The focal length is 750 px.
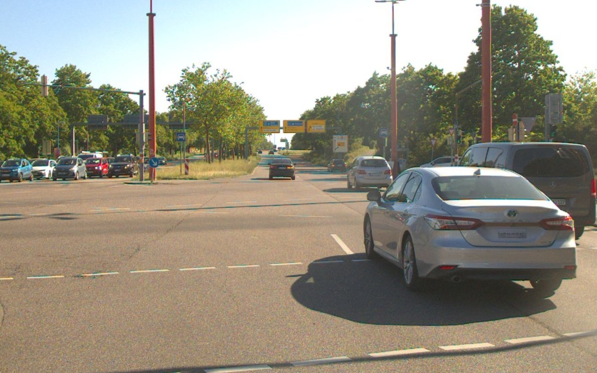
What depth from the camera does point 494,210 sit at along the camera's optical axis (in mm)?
7960

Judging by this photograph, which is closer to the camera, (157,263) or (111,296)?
(111,296)

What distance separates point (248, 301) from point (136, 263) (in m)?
3.26

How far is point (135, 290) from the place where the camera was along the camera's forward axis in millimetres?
8887

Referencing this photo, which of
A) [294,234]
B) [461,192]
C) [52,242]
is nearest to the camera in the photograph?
[461,192]

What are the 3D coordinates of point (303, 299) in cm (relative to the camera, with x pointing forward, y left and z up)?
(847, -5, -120)

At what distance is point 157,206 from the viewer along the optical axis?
22.9 m

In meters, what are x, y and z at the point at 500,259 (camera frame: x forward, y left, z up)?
(7.91, -2.09, -0.71)

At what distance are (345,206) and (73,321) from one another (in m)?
17.1

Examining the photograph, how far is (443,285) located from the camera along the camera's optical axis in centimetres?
871

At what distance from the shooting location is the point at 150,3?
4704cm

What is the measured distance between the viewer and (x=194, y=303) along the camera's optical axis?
8.10 metres

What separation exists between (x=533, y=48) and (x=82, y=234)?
196ft

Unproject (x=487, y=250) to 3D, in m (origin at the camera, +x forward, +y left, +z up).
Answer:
(7.92, -1.96, -0.63)

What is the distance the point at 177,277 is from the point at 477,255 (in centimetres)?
403

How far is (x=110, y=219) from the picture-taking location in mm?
18408

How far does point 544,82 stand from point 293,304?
195 ft

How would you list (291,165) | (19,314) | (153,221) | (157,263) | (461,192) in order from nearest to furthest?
(19,314) → (461,192) → (157,263) → (153,221) → (291,165)

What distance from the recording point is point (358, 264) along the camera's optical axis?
11.3m

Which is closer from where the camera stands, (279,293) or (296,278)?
(279,293)

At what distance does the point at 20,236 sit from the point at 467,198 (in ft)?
31.7

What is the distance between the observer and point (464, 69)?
235 ft

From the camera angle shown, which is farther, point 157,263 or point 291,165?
point 291,165
